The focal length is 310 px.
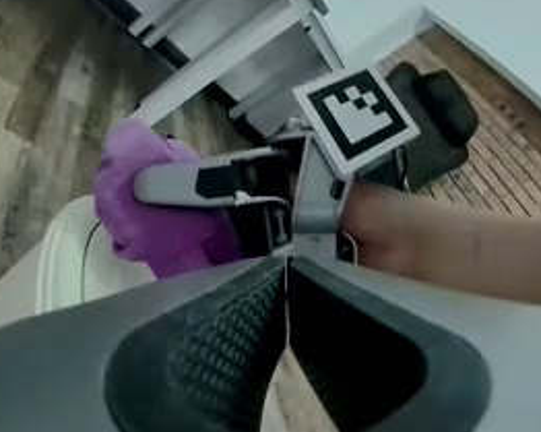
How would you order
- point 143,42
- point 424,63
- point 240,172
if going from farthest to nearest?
point 424,63, point 143,42, point 240,172

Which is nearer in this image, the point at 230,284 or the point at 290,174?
the point at 230,284

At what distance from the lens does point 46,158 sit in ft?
2.171

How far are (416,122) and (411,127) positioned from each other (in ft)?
3.878

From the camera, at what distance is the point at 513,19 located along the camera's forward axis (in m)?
1.156

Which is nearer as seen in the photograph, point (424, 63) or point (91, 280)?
point (91, 280)

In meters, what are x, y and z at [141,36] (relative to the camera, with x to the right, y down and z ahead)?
(-0.647, -0.828, 1.278)

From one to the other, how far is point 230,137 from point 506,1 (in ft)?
5.875

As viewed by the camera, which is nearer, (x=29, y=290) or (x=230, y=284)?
(x=230, y=284)

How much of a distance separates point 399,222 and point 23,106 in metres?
0.853

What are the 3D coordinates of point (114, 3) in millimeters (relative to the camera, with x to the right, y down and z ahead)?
(-740, -912, 1113)

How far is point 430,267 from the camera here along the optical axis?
0.212 meters

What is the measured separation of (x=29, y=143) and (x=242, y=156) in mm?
703

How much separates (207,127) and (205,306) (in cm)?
156.4

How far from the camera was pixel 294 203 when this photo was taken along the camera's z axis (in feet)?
0.607

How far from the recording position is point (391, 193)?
0.703 ft

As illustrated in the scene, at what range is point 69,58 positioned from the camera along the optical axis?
828 mm

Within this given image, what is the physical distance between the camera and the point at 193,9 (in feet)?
3.971

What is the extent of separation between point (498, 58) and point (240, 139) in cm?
151.1

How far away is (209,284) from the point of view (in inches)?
3.72

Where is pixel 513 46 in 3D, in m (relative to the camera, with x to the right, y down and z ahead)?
(1.232, -0.750, 1.151)

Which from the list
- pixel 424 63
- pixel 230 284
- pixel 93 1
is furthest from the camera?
pixel 424 63

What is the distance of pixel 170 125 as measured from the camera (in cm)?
124.5
